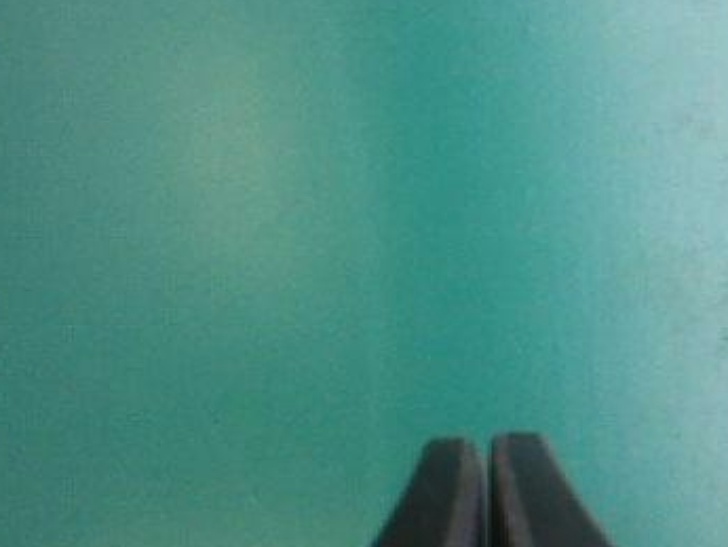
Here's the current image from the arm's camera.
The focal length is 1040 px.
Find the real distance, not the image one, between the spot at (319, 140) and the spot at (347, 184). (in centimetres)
About 2.3 centimetres.
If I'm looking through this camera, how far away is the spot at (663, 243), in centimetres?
About 36.0 centimetres.
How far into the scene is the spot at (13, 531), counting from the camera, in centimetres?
About 39.4 centimetres.
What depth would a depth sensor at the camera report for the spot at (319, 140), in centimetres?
About 41.1 centimetres.
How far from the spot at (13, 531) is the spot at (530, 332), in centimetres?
About 19.8 centimetres.
